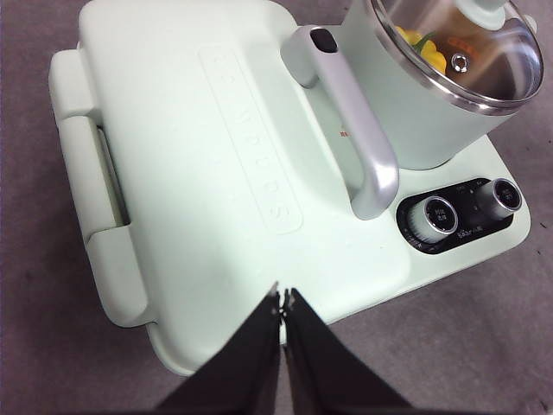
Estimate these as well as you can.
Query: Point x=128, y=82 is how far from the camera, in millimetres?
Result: 248 mm
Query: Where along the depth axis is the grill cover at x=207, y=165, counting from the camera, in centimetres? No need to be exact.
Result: 24 cm
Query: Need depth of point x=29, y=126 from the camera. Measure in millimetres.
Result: 308 mm
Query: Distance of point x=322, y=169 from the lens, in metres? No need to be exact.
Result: 0.27 m
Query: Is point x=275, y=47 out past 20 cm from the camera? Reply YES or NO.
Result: YES
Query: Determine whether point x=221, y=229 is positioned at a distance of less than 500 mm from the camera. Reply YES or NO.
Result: YES
